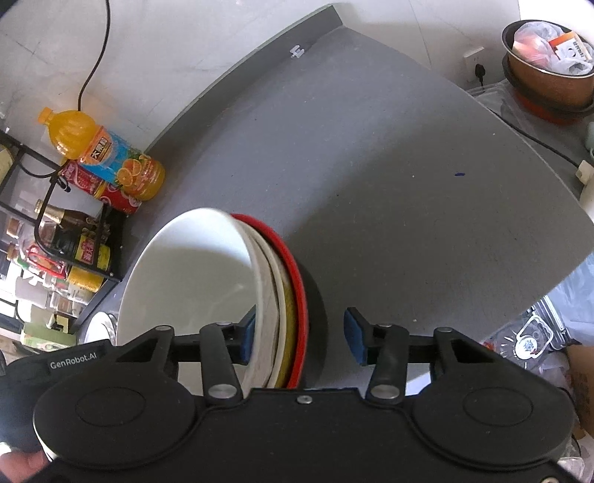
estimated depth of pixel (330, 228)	23.9 cm
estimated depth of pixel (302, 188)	27.1 cm
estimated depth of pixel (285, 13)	34.5 cm
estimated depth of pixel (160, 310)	17.6 cm
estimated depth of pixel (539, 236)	14.6 cm
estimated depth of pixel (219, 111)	44.2 cm
